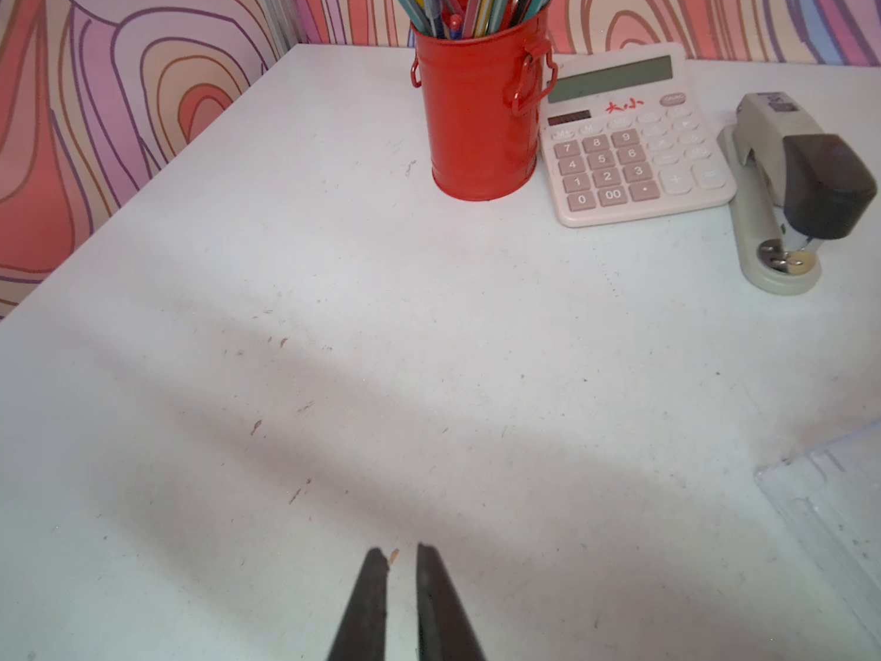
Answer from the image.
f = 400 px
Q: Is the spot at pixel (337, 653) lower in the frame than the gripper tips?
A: Yes.
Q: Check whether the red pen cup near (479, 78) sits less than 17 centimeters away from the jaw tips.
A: No.
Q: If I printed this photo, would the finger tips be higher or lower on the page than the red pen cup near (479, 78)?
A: Lower.
